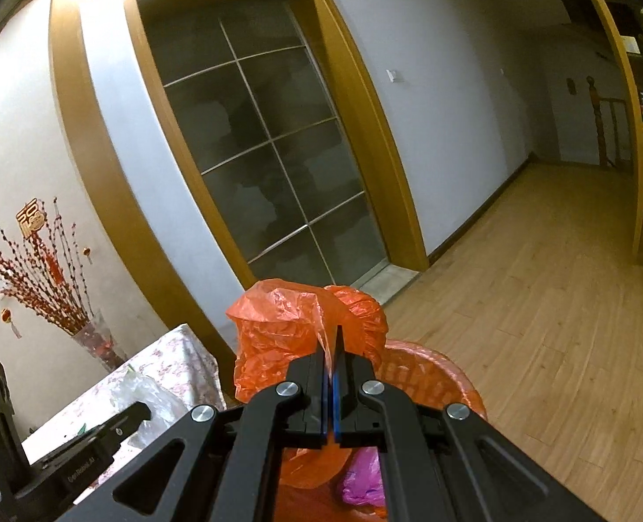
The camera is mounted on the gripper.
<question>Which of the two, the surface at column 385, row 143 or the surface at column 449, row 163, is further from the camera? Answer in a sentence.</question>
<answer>That's the surface at column 449, row 163.</answer>
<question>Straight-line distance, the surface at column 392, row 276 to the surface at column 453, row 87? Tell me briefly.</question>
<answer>roughly 1.51 m</answer>
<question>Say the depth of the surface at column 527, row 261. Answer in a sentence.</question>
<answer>I'd estimate 1.31 m.</answer>
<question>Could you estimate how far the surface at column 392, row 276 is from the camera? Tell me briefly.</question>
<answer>1.76 m.</answer>
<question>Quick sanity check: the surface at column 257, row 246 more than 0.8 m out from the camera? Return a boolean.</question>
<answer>True</answer>
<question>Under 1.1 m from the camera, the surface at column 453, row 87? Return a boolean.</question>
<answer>False</answer>
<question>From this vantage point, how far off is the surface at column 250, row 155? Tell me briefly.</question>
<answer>About 1.26 m from the camera.</answer>
